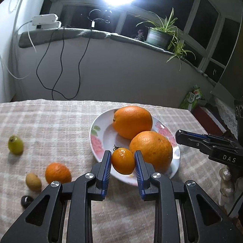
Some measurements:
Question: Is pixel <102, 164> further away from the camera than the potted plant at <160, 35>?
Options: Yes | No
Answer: No

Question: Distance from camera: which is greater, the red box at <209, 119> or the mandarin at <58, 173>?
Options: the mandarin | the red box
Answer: the red box

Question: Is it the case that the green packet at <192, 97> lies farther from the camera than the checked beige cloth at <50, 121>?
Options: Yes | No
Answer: Yes

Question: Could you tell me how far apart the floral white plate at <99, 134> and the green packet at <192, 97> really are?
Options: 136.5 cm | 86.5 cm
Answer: 86.5 cm

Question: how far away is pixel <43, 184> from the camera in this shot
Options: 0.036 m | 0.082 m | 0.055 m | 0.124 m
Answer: 0.124 m

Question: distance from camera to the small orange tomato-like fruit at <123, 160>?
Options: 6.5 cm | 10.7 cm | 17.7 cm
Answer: 10.7 cm

